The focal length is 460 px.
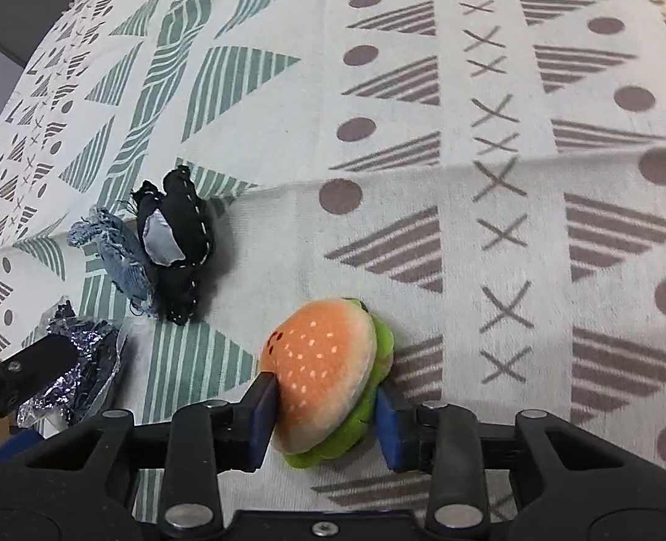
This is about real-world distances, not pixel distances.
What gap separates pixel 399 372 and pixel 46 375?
0.131m

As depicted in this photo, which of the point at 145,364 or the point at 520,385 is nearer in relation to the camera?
the point at 520,385

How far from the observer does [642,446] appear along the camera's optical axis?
10.5 centimetres

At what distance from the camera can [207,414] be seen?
0.298 ft

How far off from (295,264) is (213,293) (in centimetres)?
4.4

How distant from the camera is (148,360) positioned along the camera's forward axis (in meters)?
0.212

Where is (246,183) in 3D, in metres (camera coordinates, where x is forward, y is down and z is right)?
(0.207, -0.040, -0.040)

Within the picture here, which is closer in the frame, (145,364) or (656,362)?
(656,362)

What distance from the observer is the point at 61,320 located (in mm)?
219

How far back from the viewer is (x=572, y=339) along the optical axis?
0.418 feet

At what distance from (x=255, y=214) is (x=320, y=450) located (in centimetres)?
10.6

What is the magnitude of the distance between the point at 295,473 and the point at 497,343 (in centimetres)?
8.7

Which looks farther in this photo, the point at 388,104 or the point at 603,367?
the point at 388,104

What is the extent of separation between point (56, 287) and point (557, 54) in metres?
0.333

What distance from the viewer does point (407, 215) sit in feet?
0.535

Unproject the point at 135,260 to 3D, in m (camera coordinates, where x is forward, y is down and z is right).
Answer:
(0.191, -0.004, -0.087)

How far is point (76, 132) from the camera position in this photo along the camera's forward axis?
0.349 m

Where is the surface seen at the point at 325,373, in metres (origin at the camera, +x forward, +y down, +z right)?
(0.122, 0.028, -0.002)

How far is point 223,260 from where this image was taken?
7.93 inches

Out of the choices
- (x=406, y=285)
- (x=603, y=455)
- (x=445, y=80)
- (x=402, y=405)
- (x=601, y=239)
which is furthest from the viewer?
(x=445, y=80)

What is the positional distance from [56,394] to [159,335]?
65mm

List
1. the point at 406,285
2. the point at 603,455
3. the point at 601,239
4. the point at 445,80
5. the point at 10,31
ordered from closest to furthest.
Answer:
the point at 603,455 < the point at 601,239 < the point at 406,285 < the point at 445,80 < the point at 10,31

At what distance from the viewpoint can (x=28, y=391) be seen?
0.443 feet
